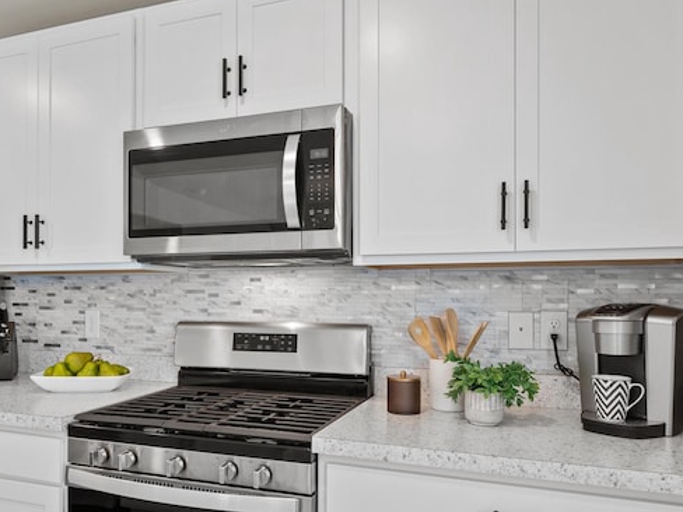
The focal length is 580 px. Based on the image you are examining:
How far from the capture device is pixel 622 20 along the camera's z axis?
156 cm

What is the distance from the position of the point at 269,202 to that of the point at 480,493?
1012 mm

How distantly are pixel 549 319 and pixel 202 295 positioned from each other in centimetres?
128

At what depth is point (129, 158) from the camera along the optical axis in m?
1.97

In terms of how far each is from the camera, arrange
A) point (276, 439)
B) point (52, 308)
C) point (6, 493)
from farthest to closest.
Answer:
point (52, 308)
point (6, 493)
point (276, 439)

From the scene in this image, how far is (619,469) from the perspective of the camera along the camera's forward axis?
122 centimetres

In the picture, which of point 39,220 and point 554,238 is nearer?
point 554,238

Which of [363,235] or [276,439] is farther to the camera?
[363,235]

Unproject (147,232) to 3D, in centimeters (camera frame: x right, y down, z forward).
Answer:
(-66, -8, 193)

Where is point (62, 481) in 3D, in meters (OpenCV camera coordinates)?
(-0.83, 0.67, 1.64)

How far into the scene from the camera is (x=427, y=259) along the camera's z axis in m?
1.71

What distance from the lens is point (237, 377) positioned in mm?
2145

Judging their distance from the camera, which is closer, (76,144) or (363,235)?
(363,235)

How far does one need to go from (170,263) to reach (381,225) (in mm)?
818

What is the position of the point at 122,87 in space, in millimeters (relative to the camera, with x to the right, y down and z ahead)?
(-783, -601, 2027)

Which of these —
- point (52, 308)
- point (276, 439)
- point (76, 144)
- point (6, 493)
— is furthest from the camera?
point (52, 308)

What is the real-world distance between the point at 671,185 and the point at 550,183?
28cm

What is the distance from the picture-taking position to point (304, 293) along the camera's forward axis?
7.01 ft

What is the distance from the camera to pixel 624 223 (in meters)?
1.53

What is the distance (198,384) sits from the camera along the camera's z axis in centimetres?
219

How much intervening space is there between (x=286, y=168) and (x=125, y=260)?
0.71 meters

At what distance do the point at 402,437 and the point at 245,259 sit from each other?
0.83 meters

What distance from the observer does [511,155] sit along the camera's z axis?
5.35 ft
